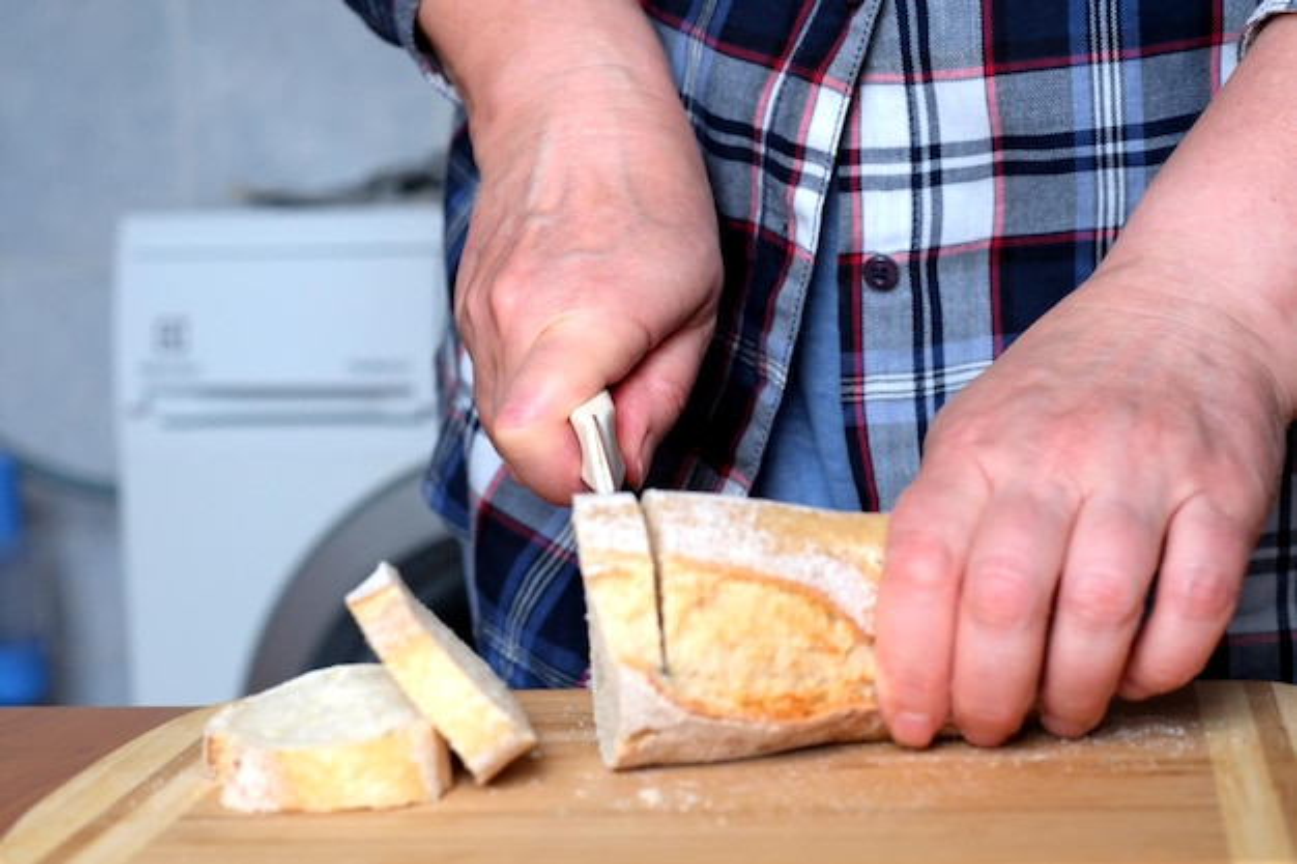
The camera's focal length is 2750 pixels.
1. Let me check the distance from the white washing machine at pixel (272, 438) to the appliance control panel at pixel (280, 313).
0.11 metres.
